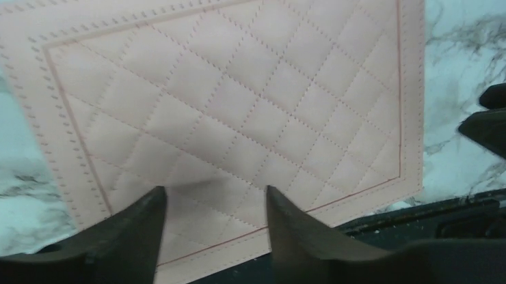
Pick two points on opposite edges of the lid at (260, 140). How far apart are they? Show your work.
Real size ≈ 23.4 cm
Edges: (37, 140), (422, 140)
Apparent size = 422 − 37 = 385 px
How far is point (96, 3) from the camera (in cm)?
13.0
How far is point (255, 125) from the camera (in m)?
0.167
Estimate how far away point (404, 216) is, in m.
0.372
